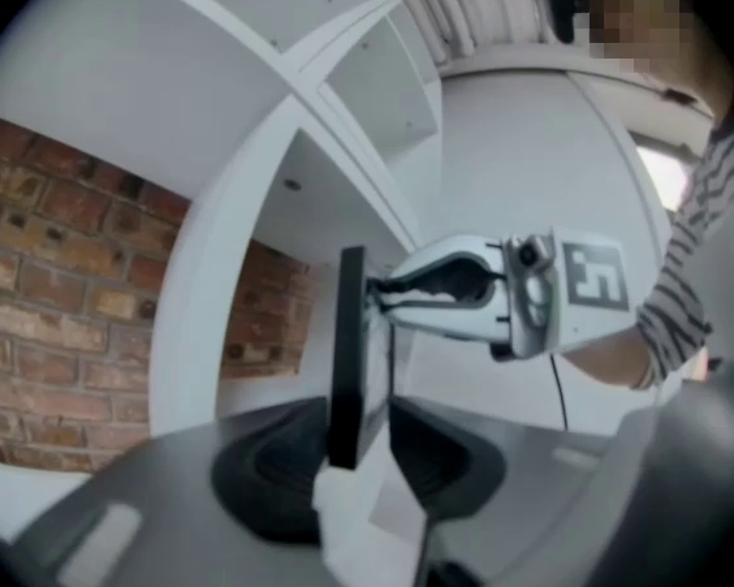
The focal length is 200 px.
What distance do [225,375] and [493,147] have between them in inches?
44.72

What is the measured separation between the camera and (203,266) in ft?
0.195

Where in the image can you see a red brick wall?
(33, 293)

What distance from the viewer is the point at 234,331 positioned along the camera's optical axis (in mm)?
341

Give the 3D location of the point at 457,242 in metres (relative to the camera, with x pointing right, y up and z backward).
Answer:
(0.081, 0.046, -0.165)

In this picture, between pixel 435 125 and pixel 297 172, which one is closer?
pixel 297 172

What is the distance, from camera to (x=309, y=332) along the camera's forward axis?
391mm

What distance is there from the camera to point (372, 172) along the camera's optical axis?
146mm

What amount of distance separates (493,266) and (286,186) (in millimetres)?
183

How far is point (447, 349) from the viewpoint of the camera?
0.550m

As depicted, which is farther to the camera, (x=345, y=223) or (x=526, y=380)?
(x=526, y=380)

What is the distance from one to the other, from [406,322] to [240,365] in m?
0.374

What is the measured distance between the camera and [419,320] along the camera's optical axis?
14.6 cm

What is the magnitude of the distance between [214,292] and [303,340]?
1.276 feet

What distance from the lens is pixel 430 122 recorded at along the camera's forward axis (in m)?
0.335

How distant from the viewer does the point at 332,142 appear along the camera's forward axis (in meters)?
0.107

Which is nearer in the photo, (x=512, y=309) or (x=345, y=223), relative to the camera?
(x=512, y=309)

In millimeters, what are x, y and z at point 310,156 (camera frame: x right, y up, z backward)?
(-35, 87, -107)
